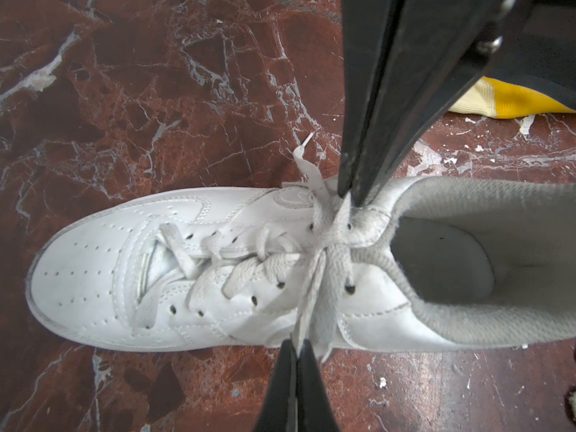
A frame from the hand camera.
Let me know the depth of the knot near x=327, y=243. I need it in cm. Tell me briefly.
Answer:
Depth: 8.3 centimeters.
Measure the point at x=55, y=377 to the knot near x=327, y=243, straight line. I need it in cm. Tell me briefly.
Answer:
Straight line: 20.8 centimeters.
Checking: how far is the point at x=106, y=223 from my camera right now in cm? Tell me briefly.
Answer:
Roughly 13.8 centimeters from the viewpoint.
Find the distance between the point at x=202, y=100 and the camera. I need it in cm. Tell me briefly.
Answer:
22.2 centimeters.
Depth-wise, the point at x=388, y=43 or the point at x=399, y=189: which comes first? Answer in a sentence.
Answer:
The point at x=388, y=43 is closer.
